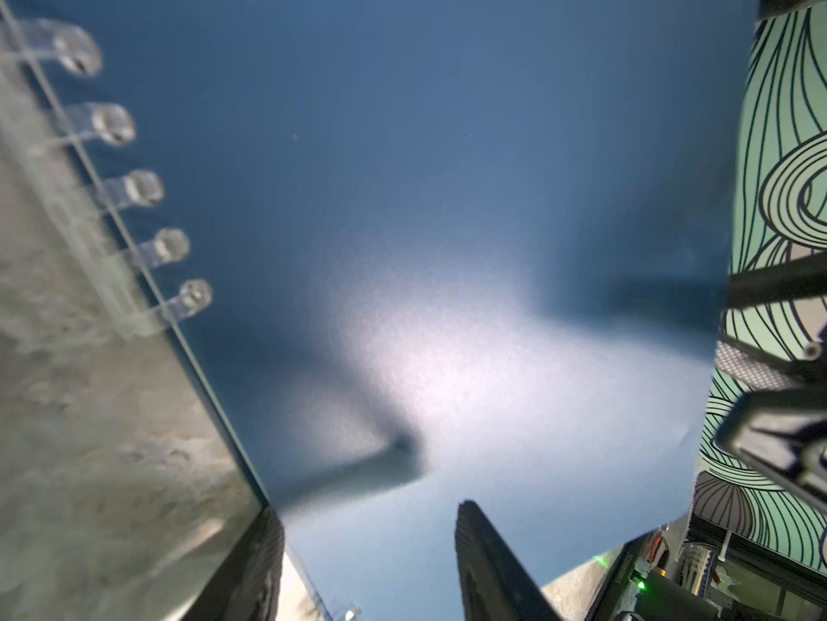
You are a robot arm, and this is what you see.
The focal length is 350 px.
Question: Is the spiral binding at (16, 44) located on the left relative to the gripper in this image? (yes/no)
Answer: yes

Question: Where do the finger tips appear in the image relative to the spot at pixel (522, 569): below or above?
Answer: above

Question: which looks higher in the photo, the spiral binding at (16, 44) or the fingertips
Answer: the spiral binding at (16, 44)

